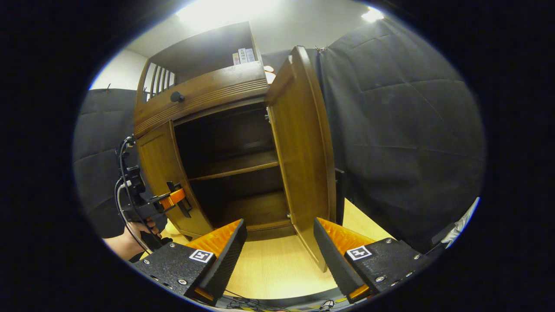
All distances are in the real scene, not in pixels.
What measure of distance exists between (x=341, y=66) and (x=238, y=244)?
3.759 ft

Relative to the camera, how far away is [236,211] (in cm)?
65.9

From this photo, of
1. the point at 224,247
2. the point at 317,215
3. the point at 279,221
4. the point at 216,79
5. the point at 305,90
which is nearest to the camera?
the point at 224,247

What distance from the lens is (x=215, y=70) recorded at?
12.91 inches

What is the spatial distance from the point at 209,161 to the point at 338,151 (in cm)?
87.4

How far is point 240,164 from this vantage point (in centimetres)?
48.6

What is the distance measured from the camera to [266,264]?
0.378 meters

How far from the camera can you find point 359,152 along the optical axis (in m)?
0.786

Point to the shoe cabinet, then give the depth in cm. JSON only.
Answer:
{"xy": [204, 98], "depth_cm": 33.8}

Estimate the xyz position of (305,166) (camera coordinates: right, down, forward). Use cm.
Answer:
(4.2, 1.3, 21.2)

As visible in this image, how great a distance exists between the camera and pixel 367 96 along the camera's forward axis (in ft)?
2.017

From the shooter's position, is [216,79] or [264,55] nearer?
[216,79]

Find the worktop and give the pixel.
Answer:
(277, 269)

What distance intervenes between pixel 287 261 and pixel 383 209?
0.661m

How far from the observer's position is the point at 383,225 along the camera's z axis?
1.969ft

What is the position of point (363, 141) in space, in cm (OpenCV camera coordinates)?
(52.3, -12.5, 73.5)

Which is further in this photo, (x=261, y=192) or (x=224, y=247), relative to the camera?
(x=261, y=192)

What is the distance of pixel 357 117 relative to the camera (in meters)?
0.739

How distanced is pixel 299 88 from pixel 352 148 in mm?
830
